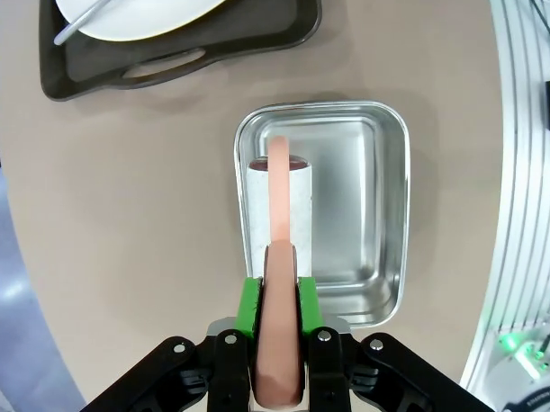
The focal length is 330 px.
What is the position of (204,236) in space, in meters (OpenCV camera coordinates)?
(-0.070, 0.030, 0.320)

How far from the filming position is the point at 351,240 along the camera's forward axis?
30.3 centimetres

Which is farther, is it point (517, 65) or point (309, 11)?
point (517, 65)

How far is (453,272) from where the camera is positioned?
0.30 meters

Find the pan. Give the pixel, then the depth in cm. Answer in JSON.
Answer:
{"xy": [365, 215], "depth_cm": 29.5}

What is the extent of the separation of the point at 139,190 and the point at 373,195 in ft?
0.75

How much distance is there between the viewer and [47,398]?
183.2 cm

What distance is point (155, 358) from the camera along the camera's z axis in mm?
92

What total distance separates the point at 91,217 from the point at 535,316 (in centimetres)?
73.7

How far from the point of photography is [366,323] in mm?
262

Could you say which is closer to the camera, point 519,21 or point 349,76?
point 349,76

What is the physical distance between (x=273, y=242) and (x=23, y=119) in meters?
0.36

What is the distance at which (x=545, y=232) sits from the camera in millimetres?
415

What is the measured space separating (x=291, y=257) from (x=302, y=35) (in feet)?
0.59

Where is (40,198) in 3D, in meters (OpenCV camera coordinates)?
(-0.291, -0.011, 0.335)

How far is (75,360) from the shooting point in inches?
16.08

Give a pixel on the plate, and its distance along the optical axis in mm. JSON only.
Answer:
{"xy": [141, 7], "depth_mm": 243}

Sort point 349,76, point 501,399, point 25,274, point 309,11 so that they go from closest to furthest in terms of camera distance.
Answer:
point 309,11
point 349,76
point 501,399
point 25,274

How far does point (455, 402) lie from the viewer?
0.07 metres
